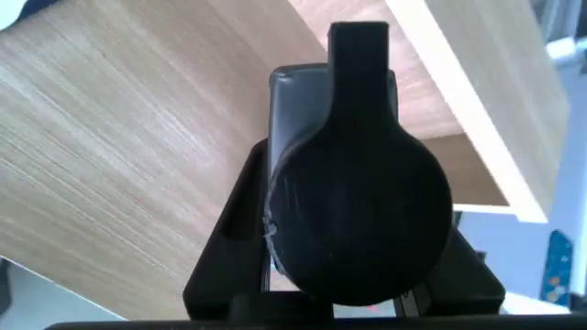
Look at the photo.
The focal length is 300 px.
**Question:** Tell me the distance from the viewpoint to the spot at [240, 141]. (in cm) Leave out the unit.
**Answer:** 41.1

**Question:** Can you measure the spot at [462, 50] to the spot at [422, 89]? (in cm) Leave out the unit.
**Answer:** 24.3

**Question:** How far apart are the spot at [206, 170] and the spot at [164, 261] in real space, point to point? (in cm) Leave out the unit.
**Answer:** 11.9

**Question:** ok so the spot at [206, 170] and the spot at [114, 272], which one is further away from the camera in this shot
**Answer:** spot at [206, 170]

